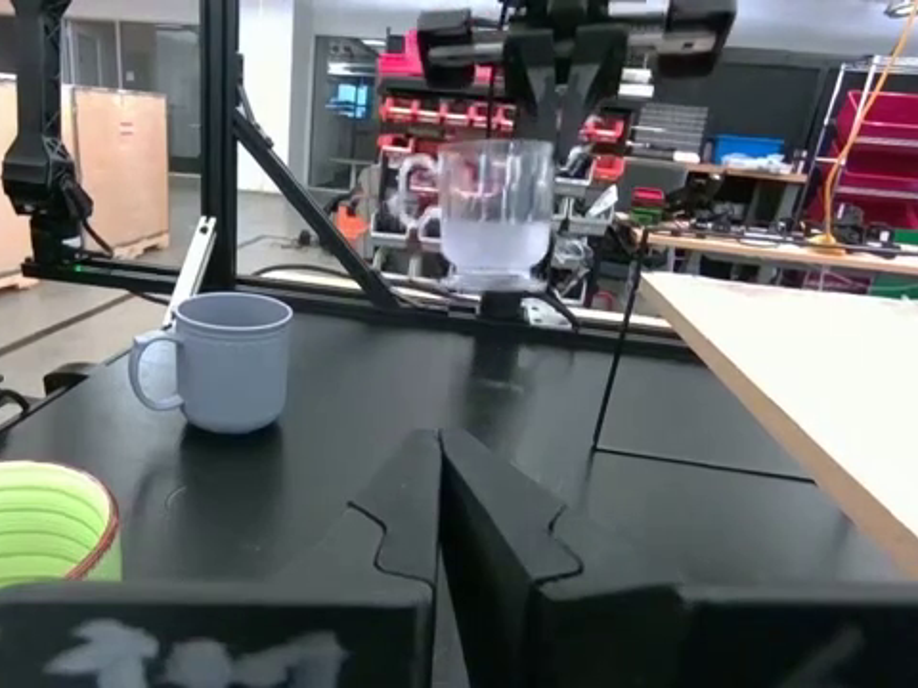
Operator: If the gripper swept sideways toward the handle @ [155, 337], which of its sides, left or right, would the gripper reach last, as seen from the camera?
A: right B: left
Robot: B
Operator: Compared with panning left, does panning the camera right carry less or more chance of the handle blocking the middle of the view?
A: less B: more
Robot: A
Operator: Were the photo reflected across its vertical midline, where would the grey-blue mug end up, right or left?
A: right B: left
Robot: A
